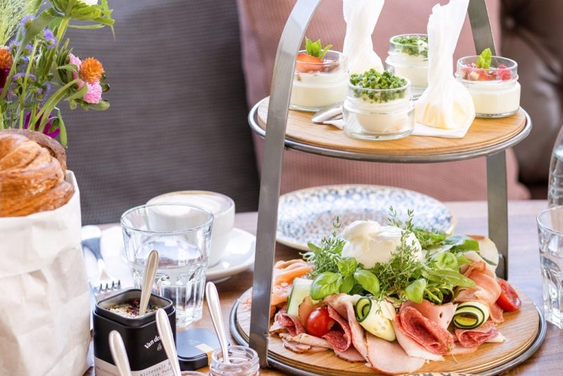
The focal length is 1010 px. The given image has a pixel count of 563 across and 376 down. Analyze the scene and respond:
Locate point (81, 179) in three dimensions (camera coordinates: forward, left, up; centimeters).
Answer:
(213, 42, 2)

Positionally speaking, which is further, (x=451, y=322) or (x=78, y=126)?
(x=78, y=126)

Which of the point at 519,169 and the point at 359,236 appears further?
the point at 519,169

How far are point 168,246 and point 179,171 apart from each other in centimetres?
87

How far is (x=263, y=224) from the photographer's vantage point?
119 centimetres

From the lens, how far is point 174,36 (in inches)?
87.2

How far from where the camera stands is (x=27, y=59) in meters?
1.36

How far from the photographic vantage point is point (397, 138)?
4.04ft

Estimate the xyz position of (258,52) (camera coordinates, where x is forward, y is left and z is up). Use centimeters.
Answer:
(214, 5, 29)

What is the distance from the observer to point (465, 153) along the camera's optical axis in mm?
1196

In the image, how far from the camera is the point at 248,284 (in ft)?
4.99

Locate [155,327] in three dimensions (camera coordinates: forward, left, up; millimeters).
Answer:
(1213, 151, -168)

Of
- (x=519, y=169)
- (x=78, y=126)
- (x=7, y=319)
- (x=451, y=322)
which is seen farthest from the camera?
(x=519, y=169)

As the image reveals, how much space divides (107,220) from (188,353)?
2.97 ft

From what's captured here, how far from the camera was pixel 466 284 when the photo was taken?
132 centimetres

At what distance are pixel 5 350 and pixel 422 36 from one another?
0.74 metres

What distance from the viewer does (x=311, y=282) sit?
52.9 inches

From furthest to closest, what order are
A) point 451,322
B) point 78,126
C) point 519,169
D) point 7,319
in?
point 519,169, point 78,126, point 451,322, point 7,319

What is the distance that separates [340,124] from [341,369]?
1.01ft

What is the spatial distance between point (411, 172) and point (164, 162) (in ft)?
1.74

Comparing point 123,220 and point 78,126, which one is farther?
point 78,126

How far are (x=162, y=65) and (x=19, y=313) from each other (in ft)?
3.83

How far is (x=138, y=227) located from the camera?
1416 mm
